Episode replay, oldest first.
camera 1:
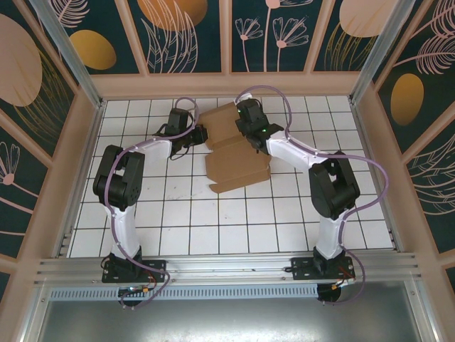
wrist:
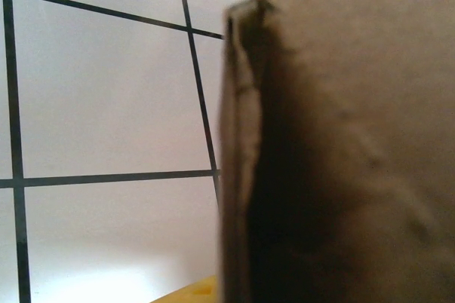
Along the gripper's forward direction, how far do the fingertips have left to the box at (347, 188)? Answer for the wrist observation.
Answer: 8.7 cm
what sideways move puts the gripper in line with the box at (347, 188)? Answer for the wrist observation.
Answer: Right: 7.0 cm
